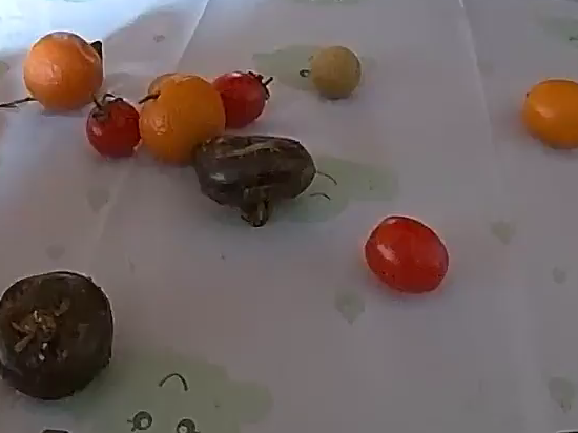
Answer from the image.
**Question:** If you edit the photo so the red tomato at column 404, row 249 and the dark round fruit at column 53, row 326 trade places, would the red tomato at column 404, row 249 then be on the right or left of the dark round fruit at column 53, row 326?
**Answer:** Left.

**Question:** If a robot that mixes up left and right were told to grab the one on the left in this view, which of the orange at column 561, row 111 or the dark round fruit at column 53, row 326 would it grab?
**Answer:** The orange.

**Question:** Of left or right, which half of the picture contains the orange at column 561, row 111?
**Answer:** Right.

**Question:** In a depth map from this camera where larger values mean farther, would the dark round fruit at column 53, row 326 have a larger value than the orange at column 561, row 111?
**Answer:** No.

